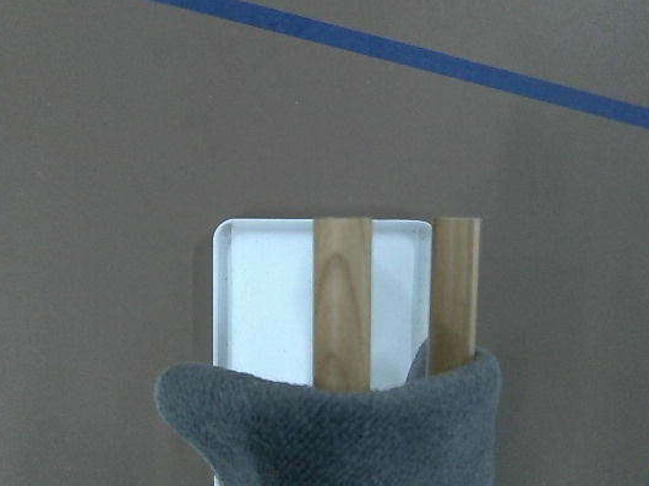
In the real scene, pixel (x=517, y=93) and pixel (x=625, y=59) are separated by 0.06 m, point to point.
The estimated depth of pixel (x=28, y=349) from the camera is 0.25 m.
Seen from the camera, pixel (x=208, y=405) lies at a depth of 0.14 m.
The range from the camera to pixel (x=168, y=109) is 0.26 m.
Along the camera's viewing axis, pixel (x=625, y=59) is 0.29 m out.
From the lens, pixel (x=48, y=396) is about 0.25 m away.
The distance from the camera to pixel (x=517, y=93) comes out to 0.29 m.
